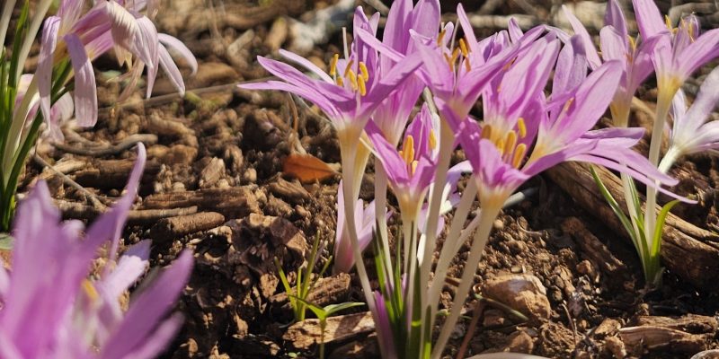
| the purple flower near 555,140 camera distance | 29.1 cm |
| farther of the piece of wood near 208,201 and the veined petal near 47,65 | the piece of wood |
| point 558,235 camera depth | 40.2 cm |
